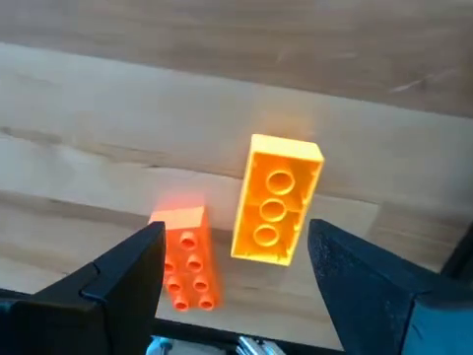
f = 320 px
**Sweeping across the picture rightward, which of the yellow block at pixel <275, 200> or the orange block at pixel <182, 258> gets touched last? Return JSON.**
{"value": "the yellow block"}

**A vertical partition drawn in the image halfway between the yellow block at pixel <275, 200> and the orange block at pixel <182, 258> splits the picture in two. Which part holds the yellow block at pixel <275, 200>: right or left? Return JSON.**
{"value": "right"}

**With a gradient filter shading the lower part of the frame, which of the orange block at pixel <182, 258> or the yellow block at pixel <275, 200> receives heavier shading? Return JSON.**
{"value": "the orange block"}

